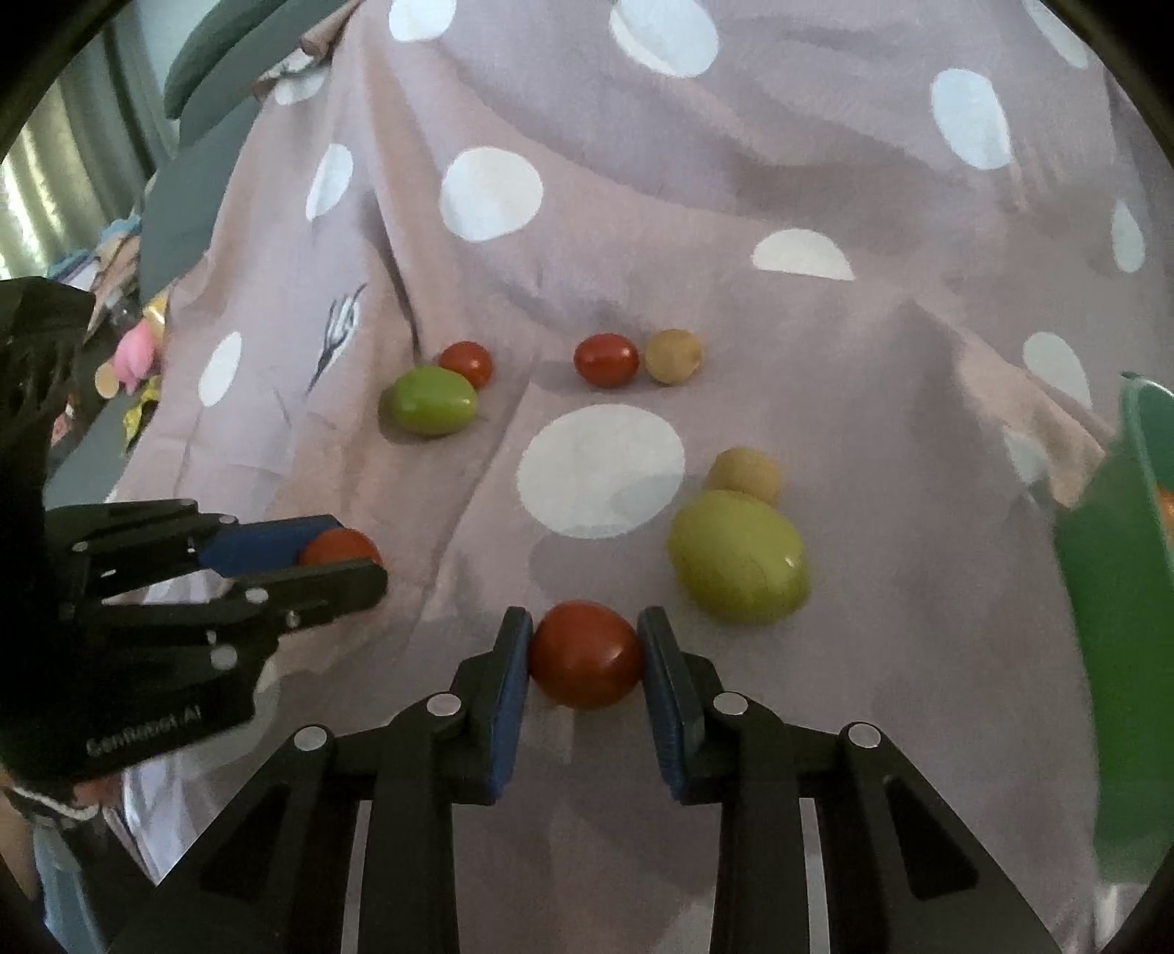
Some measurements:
To fit around the small red tomato at <605, 359>, the fingers should spread 3 cm.
The small tan fruit at <674, 352> has a depth from the camera of 19 cm.
From the viewpoint of this photo, the small red tomato at <605, 359> is 20 cm away.
The camera depth at the green fruit at <735, 551> is 12 cm.
